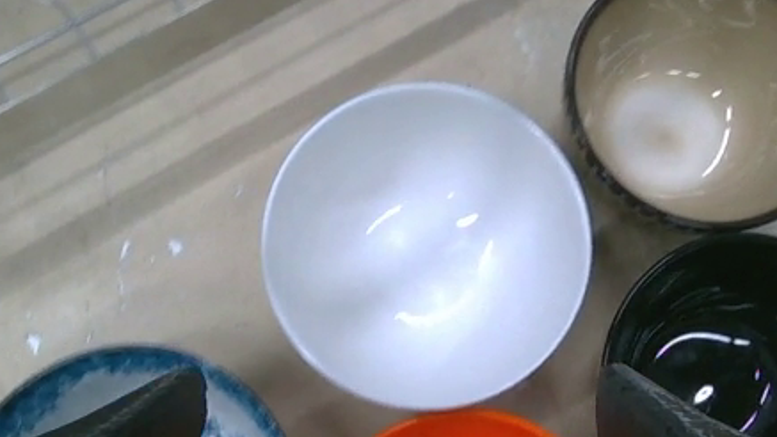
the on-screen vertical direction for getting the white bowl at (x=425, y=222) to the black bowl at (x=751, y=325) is down
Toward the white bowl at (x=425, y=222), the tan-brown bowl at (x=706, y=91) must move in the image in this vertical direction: down.
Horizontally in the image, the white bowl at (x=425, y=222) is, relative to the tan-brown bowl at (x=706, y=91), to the left.
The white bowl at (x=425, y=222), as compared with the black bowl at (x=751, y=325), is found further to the left in the image.
